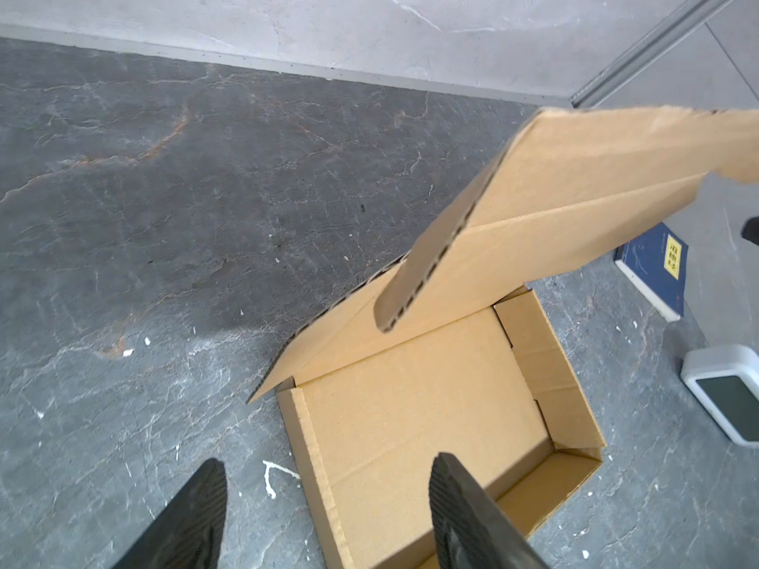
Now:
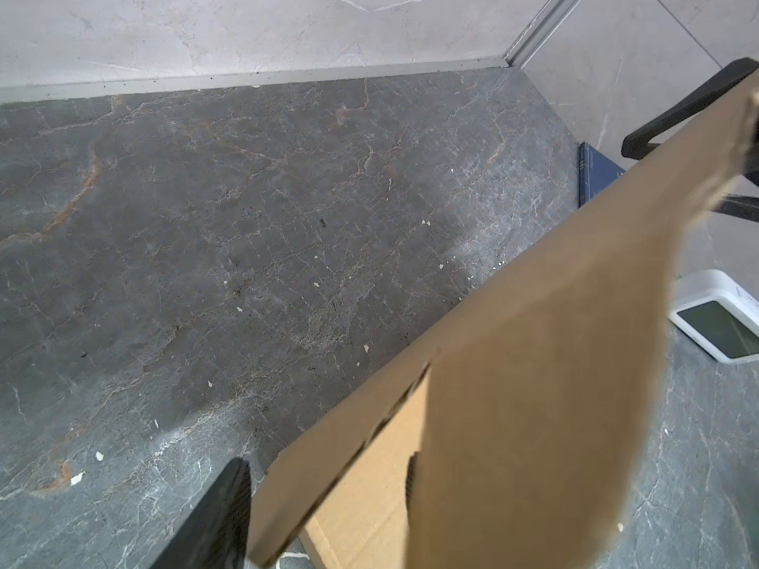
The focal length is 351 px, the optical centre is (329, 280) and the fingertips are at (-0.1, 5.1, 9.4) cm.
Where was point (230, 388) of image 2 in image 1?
[257, 321]
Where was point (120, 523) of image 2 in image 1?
[153, 396]
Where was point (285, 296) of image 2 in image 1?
[318, 260]
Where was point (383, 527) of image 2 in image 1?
[364, 468]
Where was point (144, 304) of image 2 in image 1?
[203, 235]
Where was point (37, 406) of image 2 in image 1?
[110, 289]
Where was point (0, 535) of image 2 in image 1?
[67, 375]
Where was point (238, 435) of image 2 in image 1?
[256, 360]
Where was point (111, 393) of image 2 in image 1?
[165, 297]
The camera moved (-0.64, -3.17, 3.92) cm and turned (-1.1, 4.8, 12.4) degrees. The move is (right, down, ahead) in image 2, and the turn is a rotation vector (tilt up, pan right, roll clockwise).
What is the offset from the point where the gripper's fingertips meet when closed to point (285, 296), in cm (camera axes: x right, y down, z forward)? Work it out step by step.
Match in image 1: (318, 260)
Lens distortion: small, but non-square pixels can throw off triangulation
Depth by eye ≈ 30.2 cm
Right of the camera = (x − centre x) × depth / focal length = (285 − 329) × 30.2 / 351 = -3.8 cm
Down from the camera = (y − centre y) × depth / focal length = (296 − 280) × 30.2 / 351 = 1.4 cm
Offset = (right, down, depth) − fingertips = (-3.8, 1.4, 30.2) − (-0.1, 5.1, 9.4) = (-3.7, -3.7, 20.8) cm
Between the fingers? no
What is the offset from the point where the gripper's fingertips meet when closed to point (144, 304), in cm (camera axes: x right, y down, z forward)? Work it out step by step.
Match in image 1: (203, 235)
Lens distortion: small, but non-square pixels can throw off triangulation
Depth by eye ≈ 25.6 cm
Right of the camera ≈ -13.5 cm
Down from the camera ≈ 1.6 cm
Offset = (right, down, depth) − fingertips = (-13.5, 1.6, 25.6) − (-0.1, 5.1, 9.4) = (-13.4, -3.5, 16.2) cm
Between the fingers? no
